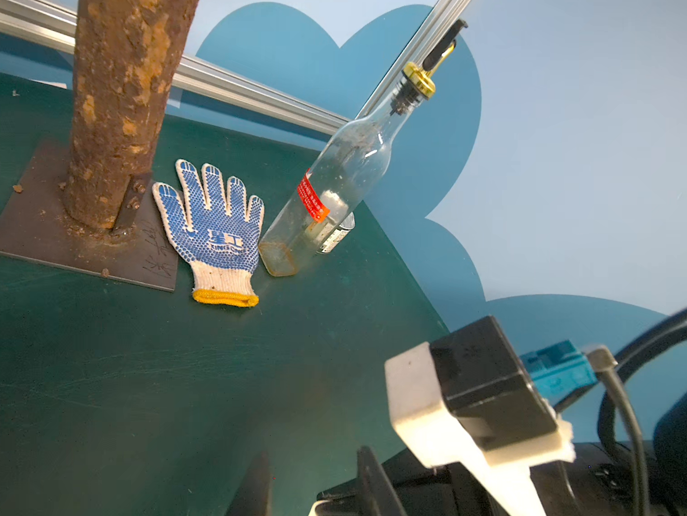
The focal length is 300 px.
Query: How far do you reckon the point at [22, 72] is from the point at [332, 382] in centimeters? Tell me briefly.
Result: It's about 46.8 cm.
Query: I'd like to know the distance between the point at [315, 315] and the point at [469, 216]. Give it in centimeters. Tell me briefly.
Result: Somewhere around 39.8 cm.
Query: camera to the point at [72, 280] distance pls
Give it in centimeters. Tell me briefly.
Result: It's about 23.4 cm away.
